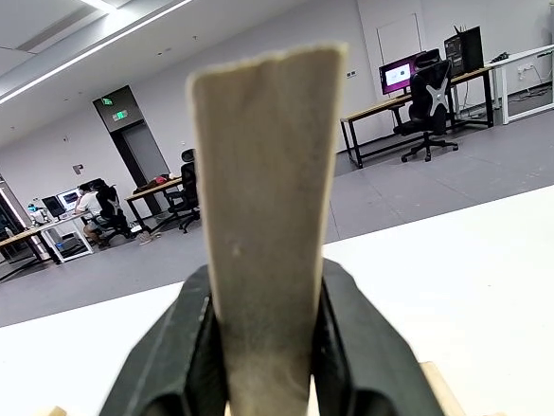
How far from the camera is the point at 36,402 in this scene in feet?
1.185

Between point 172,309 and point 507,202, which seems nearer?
point 172,309

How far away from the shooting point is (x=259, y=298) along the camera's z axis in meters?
0.061

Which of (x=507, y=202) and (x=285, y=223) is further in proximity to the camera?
(x=507, y=202)

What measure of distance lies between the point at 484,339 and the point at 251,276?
0.870 feet

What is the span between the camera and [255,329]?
0.206 ft

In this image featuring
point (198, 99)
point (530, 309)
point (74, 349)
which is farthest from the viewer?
point (74, 349)

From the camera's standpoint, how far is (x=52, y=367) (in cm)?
43.1

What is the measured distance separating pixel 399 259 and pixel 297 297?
0.355m

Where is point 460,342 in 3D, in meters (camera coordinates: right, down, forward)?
(0.156, 0.114, 0.235)

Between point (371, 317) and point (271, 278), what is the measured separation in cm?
2.2

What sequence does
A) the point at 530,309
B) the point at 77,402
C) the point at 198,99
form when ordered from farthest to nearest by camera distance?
the point at 77,402 > the point at 530,309 > the point at 198,99

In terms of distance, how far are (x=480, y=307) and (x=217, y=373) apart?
292 millimetres

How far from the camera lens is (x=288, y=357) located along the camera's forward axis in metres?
0.065

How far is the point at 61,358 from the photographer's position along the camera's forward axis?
0.445 meters

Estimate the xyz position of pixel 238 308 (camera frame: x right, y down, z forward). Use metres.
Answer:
(-0.009, 0.022, 0.061)

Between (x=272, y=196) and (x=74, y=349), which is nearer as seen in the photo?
(x=272, y=196)

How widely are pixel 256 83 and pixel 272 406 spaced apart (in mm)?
75

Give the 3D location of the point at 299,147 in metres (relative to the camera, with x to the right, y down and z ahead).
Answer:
(0.004, -0.011, 0.054)

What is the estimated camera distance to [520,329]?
22.8 cm

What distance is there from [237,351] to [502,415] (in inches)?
8.15

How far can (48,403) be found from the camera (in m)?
0.350

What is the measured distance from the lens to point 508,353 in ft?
0.695
